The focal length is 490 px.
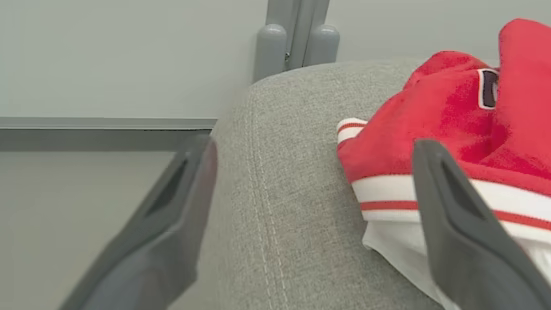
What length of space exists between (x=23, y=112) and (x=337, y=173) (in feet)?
1.760

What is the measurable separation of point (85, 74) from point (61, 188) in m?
0.165

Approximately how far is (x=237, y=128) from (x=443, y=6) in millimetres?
430

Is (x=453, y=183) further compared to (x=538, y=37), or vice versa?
(x=538, y=37)

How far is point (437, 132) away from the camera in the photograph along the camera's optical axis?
0.205 metres

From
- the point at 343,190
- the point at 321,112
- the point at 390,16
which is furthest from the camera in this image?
the point at 390,16

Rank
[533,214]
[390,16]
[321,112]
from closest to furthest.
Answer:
[533,214], [321,112], [390,16]

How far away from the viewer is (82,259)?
2.005ft

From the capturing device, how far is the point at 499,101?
0.191 metres

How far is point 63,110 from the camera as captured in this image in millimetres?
667

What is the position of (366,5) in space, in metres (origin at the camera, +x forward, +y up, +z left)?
(0.625, 0.196, -0.119)

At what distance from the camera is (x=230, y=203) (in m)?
0.303

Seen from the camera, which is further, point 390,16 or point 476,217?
point 390,16

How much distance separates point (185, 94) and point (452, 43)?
38.5 centimetres

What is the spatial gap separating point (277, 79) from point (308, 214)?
0.464 feet

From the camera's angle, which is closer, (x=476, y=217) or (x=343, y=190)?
(x=476, y=217)

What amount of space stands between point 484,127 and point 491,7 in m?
0.521

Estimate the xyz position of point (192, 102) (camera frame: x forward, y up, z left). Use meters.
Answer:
(0.688, 0.074, 0.116)

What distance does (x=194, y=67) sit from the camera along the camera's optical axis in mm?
648

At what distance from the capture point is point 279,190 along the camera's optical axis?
28.3cm

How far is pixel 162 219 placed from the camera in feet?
0.291

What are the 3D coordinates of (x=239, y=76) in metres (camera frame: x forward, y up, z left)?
(0.668, 0.108, 0.049)

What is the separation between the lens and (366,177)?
20.5cm
